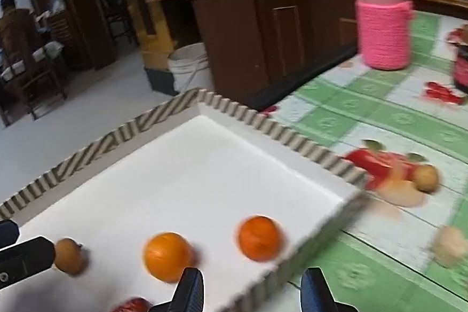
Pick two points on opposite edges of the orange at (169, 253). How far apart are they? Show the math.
Actual size ≈ 3.3 cm
Edge pixels: (152, 275), (182, 237)
Apparent size = √((182 − 152)² + (275 − 237)²) = 48 px
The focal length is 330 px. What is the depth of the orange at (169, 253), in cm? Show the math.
Distance = focal length × actual size / apparent size = 330 × 3.3 / 48 = 22.7 cm
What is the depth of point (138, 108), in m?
2.20
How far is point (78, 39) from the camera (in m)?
3.00
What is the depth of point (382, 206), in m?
0.25
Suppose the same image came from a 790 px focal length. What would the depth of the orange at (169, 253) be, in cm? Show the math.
Distance = focal length × actual size / apparent size = 790 × 3.3 / 48 = 54.3 cm
